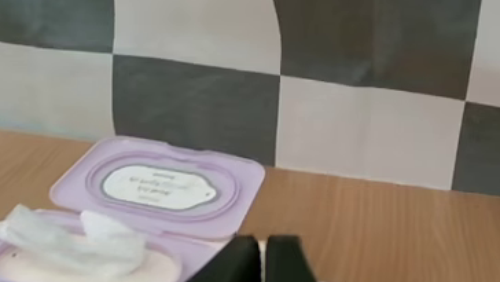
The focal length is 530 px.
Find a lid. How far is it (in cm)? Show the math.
Position in the image: (154, 186)
Edge pixels: (68, 171), (249, 205)
Span in the image = √((249 − 68)² + (205 − 171)²) = 184 px
True span ≈ 10.8 cm
Depth = focal length × true span / span in the image = 530 × 10.8 / 184 = 31.1 cm
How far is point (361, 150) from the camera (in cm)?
46.2
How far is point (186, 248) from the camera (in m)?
0.25
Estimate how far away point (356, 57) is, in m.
0.43
